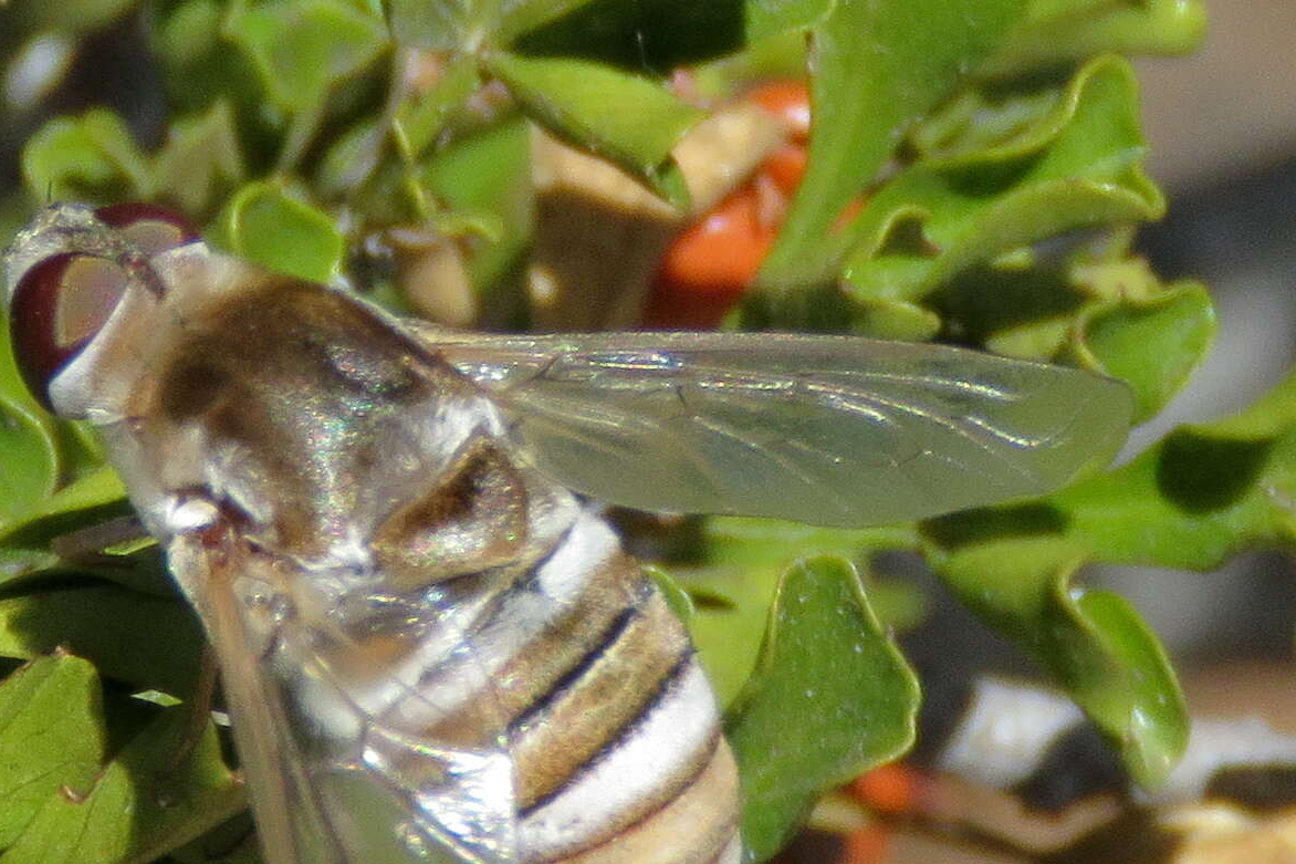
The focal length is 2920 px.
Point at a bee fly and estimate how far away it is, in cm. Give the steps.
Pixel: (476, 596)
Opposite edges: (31, 387), (1111, 448)
Span in the image = √((1111 - 31)² + (448 - 387)²) = 1082 px
Real span ≈ 1.5 cm
Depth = focal length × real span / span in the image = 2920 × 1.5 / 1082 = 4.0 cm
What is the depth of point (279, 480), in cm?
3.9
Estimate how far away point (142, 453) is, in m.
0.040
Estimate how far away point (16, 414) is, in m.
0.041
